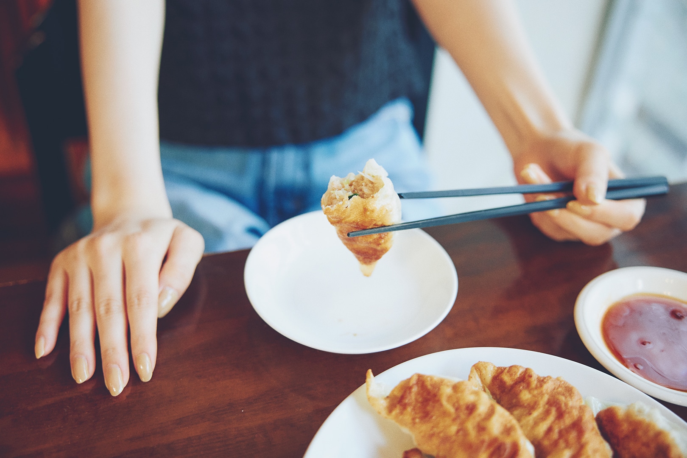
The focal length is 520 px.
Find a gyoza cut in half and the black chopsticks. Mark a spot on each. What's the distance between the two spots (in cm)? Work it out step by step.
Gyoza cut in half: pixel (363, 211), depth ≈ 30.6 cm
Black chopsticks: pixel (529, 207), depth ≈ 34.6 cm
Difference in the image plane ≈ 11.3 cm
Depth difference = 34.6 − 30.6 = 4.0 cm
Distance = √(difference in the image plane² + depth difference²) = √(11.3² + 4.0²) = 12.0 cm
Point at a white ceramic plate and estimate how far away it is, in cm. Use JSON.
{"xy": [343, 294], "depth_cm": 36.1}
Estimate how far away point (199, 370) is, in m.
0.304
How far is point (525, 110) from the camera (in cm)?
46.2
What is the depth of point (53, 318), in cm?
32.0
